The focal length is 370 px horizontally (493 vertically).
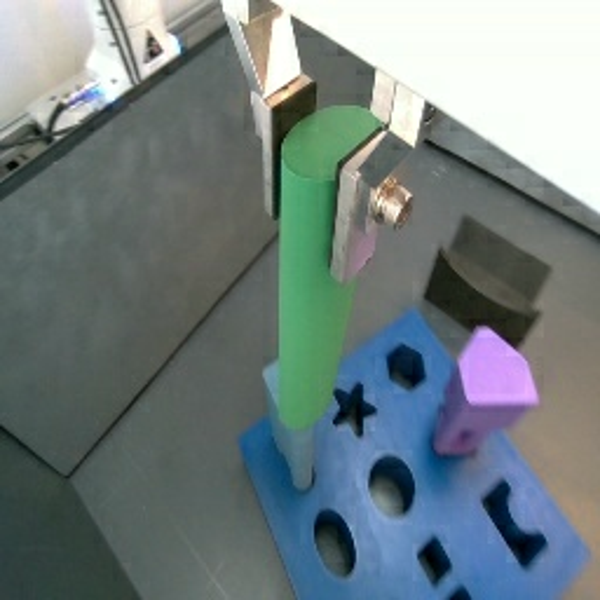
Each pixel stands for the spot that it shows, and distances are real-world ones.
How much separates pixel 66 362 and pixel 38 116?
1.658 ft

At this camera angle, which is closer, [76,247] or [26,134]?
[76,247]

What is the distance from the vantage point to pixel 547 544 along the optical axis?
31.6cm

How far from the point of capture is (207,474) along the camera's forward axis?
401 mm

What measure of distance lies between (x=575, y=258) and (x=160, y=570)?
1.992 feet

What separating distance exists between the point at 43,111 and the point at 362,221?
0.819m

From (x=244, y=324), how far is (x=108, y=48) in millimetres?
403

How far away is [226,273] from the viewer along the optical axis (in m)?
0.504

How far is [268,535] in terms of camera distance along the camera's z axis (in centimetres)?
37.2

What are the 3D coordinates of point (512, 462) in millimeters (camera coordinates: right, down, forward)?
(209, 115, 347)

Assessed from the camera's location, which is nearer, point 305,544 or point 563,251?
point 305,544

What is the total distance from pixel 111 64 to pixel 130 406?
420 mm

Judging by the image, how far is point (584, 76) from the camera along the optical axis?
57mm

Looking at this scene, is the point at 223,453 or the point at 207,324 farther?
the point at 207,324

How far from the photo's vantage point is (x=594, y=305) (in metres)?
0.479

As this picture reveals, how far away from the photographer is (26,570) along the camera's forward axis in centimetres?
27.6

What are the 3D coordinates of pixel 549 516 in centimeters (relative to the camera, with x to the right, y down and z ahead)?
(23.0, 14.4, 32.5)

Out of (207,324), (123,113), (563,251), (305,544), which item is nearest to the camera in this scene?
(305,544)

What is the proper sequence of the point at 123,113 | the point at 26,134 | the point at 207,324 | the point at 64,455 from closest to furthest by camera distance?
the point at 64,455 → the point at 123,113 → the point at 207,324 → the point at 26,134

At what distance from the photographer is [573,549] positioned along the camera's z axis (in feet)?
1.028

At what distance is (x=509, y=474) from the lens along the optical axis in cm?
34.2

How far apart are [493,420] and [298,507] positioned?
0.176 meters

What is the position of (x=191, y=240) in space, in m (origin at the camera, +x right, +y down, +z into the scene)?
(-0.132, -0.061, 0.476)
